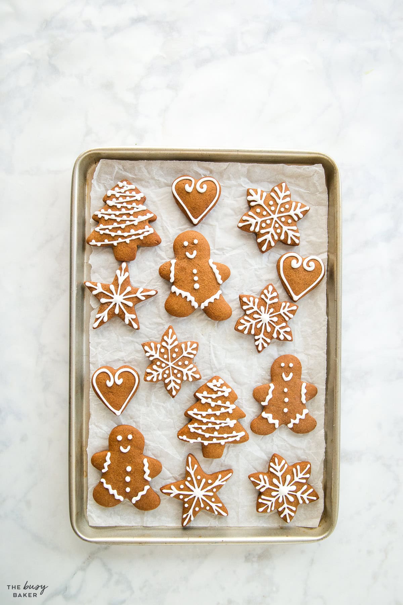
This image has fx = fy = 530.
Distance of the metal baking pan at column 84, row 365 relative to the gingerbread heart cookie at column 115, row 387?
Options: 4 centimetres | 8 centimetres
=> 4 centimetres
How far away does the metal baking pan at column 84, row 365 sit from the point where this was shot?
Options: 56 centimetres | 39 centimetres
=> 56 centimetres
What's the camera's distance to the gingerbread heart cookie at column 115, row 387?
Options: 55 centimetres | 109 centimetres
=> 55 centimetres
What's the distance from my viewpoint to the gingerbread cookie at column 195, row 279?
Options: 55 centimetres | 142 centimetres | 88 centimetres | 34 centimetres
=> 55 centimetres
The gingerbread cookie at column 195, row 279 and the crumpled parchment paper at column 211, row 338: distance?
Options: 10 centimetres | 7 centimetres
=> 7 centimetres
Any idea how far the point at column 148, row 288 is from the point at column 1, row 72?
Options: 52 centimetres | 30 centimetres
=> 30 centimetres
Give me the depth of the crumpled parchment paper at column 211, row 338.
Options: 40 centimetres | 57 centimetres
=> 57 centimetres
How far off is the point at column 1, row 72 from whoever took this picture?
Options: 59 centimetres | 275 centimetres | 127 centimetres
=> 59 centimetres
